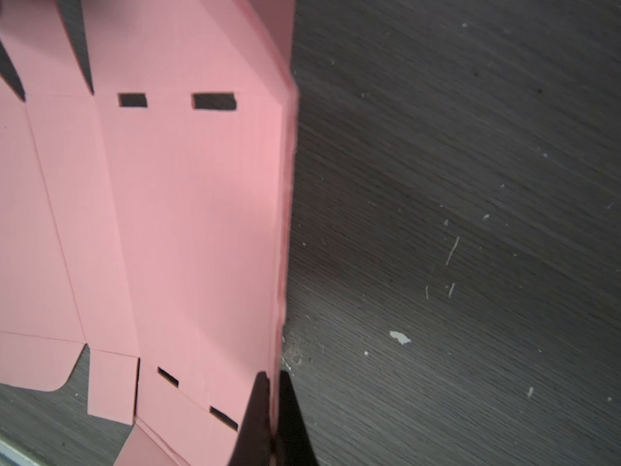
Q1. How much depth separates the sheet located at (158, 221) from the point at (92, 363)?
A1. Around 31 mm

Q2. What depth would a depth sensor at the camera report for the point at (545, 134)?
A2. Around 161 mm

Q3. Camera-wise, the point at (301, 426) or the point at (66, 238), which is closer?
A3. The point at (301, 426)

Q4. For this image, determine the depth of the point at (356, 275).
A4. Around 163 mm

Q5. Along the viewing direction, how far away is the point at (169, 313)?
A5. Around 140 mm

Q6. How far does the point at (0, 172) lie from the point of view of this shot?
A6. Around 126 mm

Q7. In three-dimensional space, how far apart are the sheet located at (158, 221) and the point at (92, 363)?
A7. Around 118 mm

